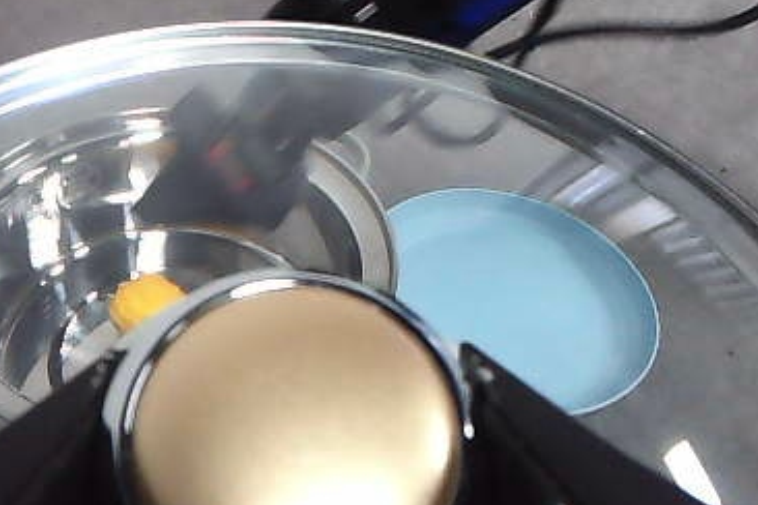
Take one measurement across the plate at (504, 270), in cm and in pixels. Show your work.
Physical size ≈ 20.1 cm
Opposite edges: (395, 207), (652, 363)
Size in pixels = √((652 − 395)² + (363 − 207)²) = 301 px
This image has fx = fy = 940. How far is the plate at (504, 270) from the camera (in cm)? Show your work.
Distance from the camera = focal length × physical size / size in pixels = 940 × 20.1 / 301 = 62.8 cm
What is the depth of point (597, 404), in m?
0.57
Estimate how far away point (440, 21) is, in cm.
34.2
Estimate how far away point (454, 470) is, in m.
0.10
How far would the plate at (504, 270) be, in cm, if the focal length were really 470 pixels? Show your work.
Distance from the camera = focal length × physical size / size in pixels = 470 × 20.1 / 301 = 31.4 cm
